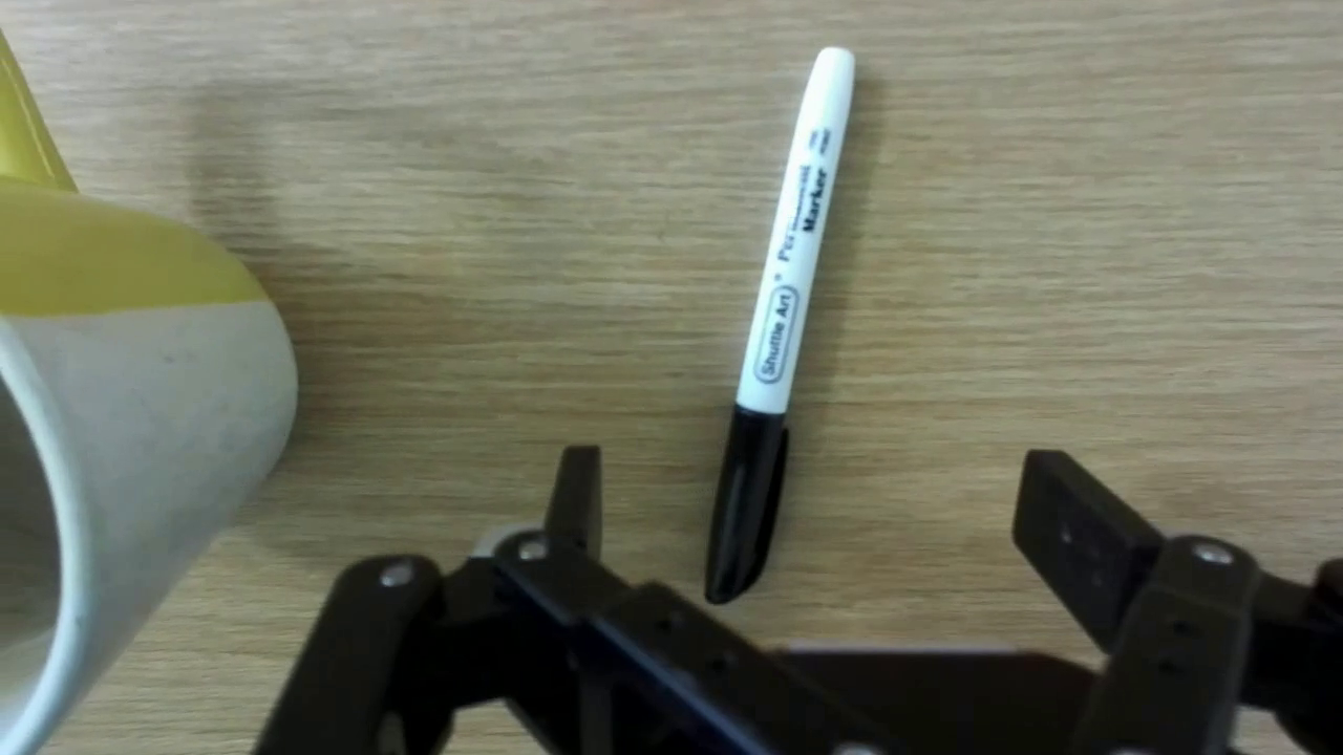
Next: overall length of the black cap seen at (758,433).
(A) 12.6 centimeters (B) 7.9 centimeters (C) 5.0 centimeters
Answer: (C) 5.0 centimeters
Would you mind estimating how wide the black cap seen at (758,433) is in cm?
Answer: 1.6 centimeters
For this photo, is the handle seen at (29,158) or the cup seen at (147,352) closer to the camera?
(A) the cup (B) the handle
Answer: (A) the cup
